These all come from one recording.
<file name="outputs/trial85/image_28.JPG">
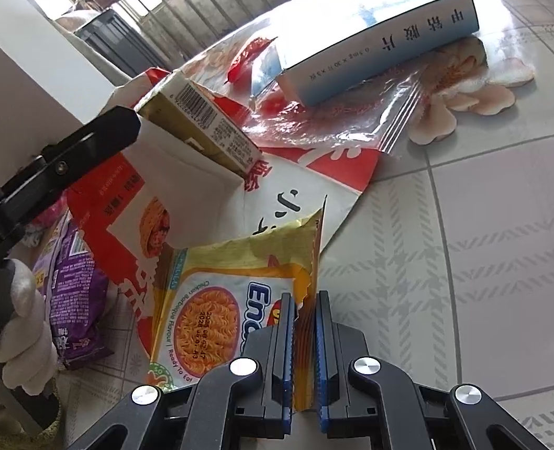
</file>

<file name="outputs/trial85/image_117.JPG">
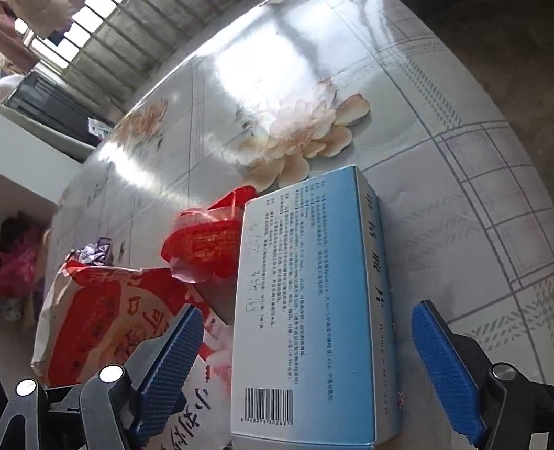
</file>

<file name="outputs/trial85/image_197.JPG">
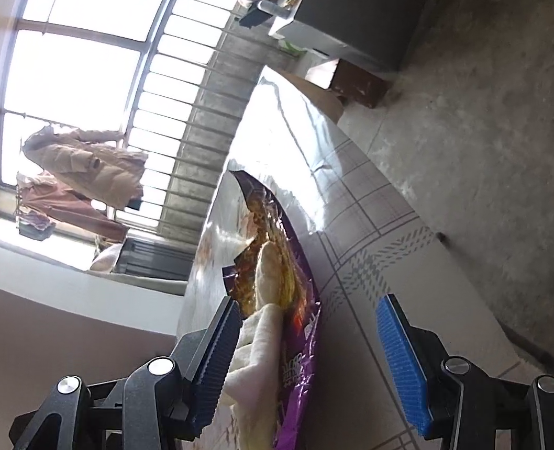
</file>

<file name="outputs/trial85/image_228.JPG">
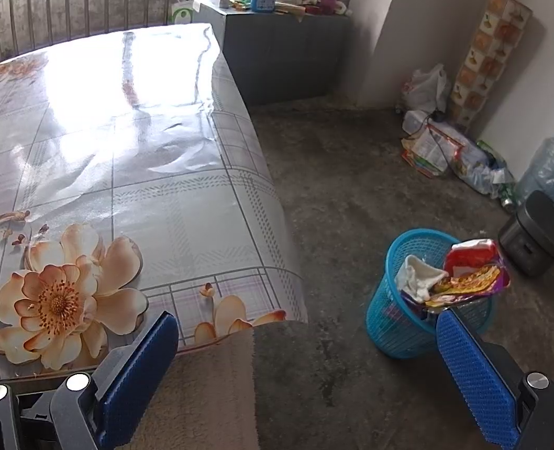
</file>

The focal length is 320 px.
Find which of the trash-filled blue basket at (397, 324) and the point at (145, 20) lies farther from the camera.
point at (145, 20)
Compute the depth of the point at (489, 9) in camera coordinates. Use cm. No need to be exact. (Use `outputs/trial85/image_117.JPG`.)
68
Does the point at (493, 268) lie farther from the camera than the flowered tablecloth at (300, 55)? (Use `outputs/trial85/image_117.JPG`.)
Nope.
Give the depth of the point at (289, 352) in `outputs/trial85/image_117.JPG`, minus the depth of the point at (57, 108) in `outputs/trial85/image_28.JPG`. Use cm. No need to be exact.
-83
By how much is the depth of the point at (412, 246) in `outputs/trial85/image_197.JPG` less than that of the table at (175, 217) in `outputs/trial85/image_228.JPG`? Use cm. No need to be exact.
8
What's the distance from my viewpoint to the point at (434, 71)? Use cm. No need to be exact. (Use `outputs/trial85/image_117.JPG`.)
19
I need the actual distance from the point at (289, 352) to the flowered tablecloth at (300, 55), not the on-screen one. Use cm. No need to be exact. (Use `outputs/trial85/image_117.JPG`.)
26
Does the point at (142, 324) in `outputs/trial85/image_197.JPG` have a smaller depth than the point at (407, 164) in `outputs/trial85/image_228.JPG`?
Nope.
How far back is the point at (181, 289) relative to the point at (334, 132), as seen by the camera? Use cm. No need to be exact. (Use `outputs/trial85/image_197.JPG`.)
140
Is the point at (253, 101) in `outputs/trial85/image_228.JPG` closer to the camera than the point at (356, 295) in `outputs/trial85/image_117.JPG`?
Nope.
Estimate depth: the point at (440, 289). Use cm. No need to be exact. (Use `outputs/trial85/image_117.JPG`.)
14
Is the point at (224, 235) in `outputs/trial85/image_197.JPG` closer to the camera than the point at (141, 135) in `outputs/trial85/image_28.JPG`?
Nope.
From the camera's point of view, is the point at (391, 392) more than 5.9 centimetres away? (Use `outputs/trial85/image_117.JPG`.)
Yep.
